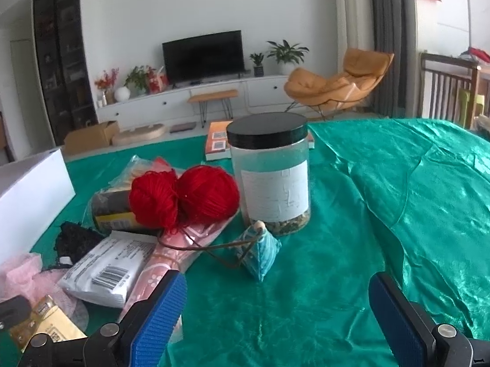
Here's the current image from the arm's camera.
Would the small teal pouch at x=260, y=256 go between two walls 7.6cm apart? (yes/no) Yes
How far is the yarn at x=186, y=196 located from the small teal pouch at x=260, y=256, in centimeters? About 9.3cm.
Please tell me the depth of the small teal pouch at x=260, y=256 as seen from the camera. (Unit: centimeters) About 23.9cm from the camera.
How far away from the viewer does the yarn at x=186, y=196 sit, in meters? 0.258m.
